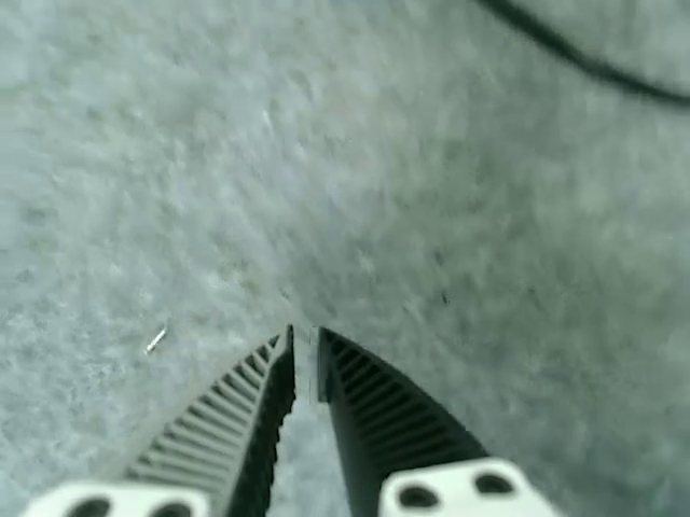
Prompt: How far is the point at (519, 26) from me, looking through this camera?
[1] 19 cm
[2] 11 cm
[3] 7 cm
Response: [2]

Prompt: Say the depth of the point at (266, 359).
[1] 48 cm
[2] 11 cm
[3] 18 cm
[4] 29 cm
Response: [2]

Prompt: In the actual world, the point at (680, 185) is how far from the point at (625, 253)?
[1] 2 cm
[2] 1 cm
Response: [1]

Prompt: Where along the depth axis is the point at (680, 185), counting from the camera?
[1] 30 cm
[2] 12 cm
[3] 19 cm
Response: [2]

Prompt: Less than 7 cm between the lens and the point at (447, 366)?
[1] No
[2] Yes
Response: [1]

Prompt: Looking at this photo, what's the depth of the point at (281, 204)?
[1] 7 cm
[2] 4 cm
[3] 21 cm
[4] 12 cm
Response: [4]

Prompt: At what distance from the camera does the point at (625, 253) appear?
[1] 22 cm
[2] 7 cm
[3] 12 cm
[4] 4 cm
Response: [3]

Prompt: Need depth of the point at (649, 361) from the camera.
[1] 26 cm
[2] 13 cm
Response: [2]

